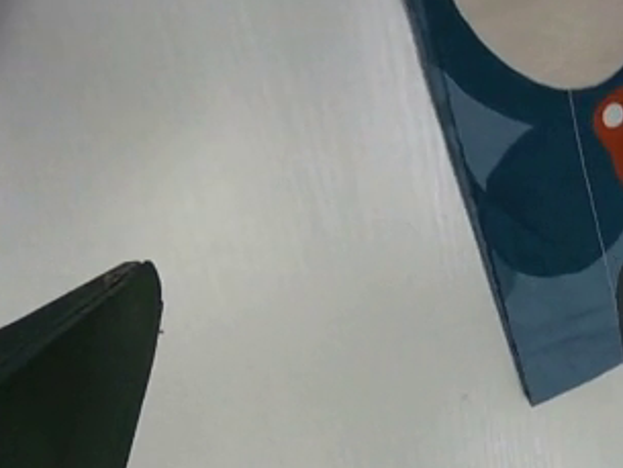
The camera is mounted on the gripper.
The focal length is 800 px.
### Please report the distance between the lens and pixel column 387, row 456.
Its depth is about 347 mm.

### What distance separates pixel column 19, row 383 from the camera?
Its depth is about 99 mm.

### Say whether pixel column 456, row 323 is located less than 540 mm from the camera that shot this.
yes

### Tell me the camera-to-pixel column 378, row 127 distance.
291 mm.

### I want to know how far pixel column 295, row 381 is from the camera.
324 mm, roughly.

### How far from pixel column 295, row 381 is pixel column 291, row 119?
The distance is about 107 mm.

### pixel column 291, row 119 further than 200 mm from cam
yes

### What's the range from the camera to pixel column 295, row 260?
Around 304 mm.

